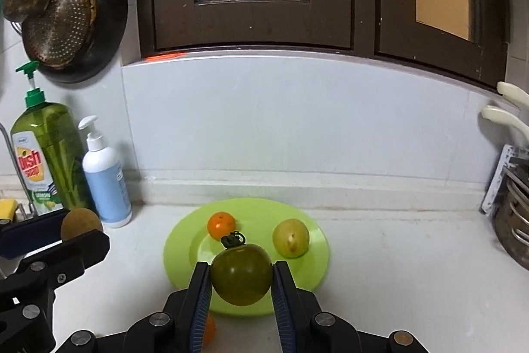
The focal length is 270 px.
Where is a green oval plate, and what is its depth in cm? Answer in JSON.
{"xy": [190, 244], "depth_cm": 36.6}
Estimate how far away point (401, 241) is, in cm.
36.7
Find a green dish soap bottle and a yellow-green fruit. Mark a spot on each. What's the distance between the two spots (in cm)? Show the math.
Green dish soap bottle: pixel (48, 148), depth ≈ 30.8 cm
Yellow-green fruit: pixel (291, 234), depth ≈ 32.4 cm
Offset in the image plane ≈ 35.9 cm
Depth offset = 32.4 - 30.8 = 1.6 cm
Straight-line distance = √(offset in the image plane² + depth offset²) = √(35.9² + 1.6²) = 35.9 cm
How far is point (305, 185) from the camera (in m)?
0.430
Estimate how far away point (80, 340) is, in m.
0.062
